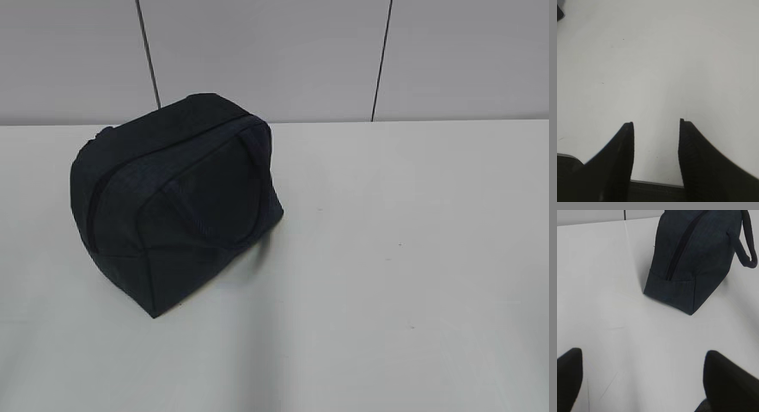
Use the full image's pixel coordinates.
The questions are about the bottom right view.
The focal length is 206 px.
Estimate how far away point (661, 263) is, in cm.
37.9
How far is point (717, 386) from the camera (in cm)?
9.8
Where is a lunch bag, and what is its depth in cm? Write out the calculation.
Location: (694, 256)
Opposite edges: (651, 262), (757, 262)
Span in the image = 757 - 651 = 106 px
Real span ≈ 18.9 cm
Distance from the camera = focal length × real span / span in the image = 206 × 18.9 / 106 = 36.7 cm
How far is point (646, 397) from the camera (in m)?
0.332
